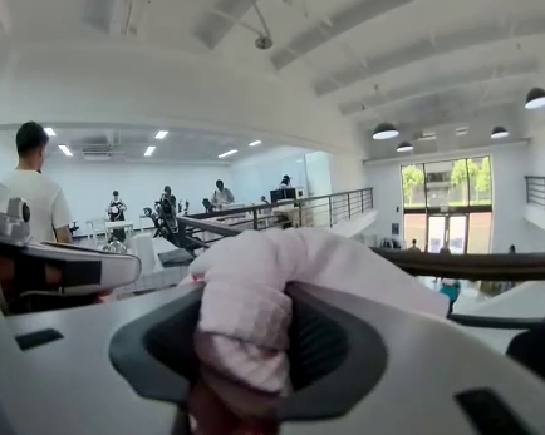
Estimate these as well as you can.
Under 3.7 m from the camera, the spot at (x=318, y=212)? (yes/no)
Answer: no
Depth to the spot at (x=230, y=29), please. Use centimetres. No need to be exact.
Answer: The spot at (x=230, y=29) appears at a camera distance of 168 cm.
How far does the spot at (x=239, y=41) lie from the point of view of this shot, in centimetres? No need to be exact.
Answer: The spot at (x=239, y=41) is at a depth of 208 cm.
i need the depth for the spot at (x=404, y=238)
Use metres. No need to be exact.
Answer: The spot at (x=404, y=238) lies at roughly 6.42 m from the camera.
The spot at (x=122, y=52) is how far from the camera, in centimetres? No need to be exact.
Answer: The depth of the spot at (x=122, y=52) is 132 cm.
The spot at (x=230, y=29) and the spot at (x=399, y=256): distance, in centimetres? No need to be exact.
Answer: The Euclidean distance from the spot at (x=230, y=29) to the spot at (x=399, y=256) measures 291 cm.
